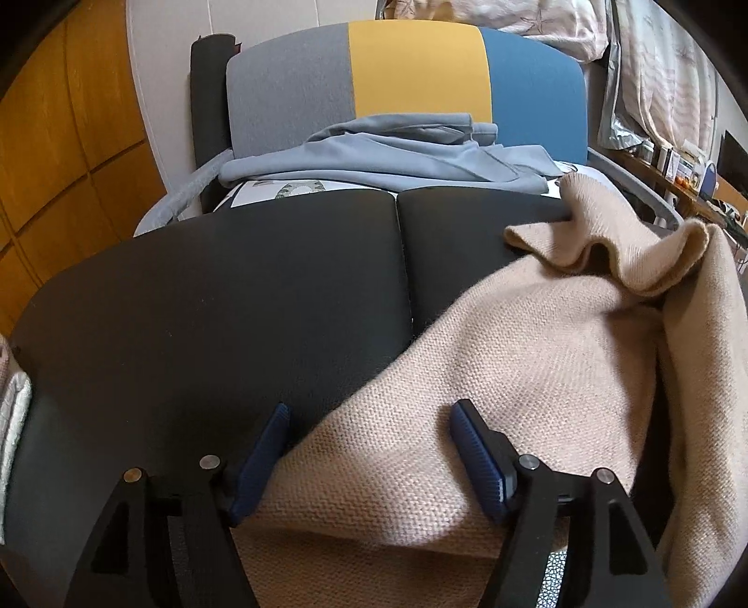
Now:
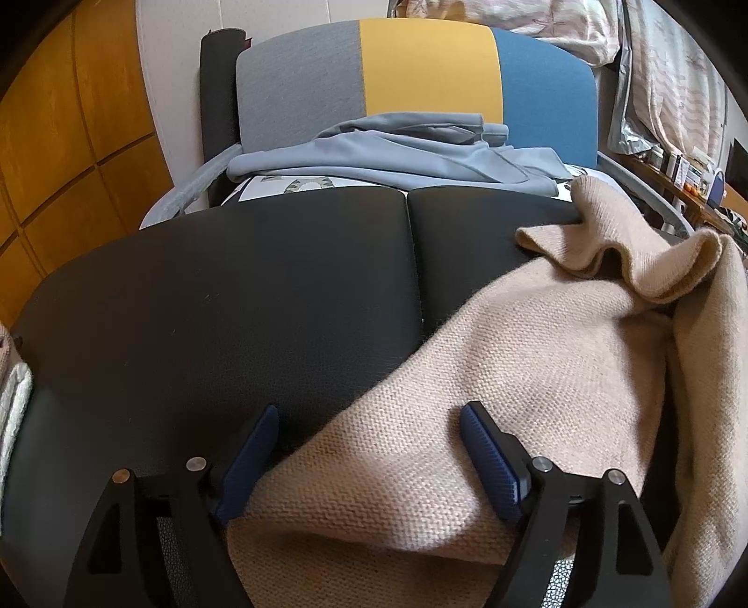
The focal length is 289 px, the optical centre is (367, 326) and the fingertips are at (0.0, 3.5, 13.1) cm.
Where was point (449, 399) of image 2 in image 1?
[438, 397]
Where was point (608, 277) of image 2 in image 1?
[596, 272]
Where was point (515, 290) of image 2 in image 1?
[503, 288]
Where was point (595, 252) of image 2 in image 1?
[582, 248]
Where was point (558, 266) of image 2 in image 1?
[547, 263]
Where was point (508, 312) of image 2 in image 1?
[495, 310]
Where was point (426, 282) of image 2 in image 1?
[415, 282]
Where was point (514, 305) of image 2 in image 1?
[501, 303]
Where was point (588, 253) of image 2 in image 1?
[576, 249]
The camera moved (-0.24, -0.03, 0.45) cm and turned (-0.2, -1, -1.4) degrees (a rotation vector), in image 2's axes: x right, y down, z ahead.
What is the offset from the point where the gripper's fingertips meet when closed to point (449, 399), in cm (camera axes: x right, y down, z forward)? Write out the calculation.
Same point in image 1: (438, 397)
Lens distortion: small
Corrected for the turn = (438, 397) rotated by (0.2, 1, 1.4) degrees = (442, 398)
Parallax in x = 442 − 449 = -7 px, too small to triangulate
Estimated depth ≈ 11.4 cm
Right of the camera ≈ 3.4 cm
Down from the camera ≈ 3.1 cm
From the fingertips = (right, down, depth) − fingertips = (3.4, 3.1, 11.4) − (0.0, 3.5, 13.1) = (3.4, -0.4, -1.7) cm
Between the fingers? maybe
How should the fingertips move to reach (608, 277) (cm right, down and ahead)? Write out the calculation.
Same point in image 1: (596, 272)
Lens distortion: too large to triangulate
Estimated depth ≈ 14.7 cm
Right of the camera ≈ 16.9 cm
Down from the camera ≈ -3.4 cm
From the fingertips = (right, down, depth) − fingertips = (16.9, -3.4, 14.7) − (0.0, 3.5, 13.1) = (16.9, -6.9, 1.6) cm
Between the fingers? no
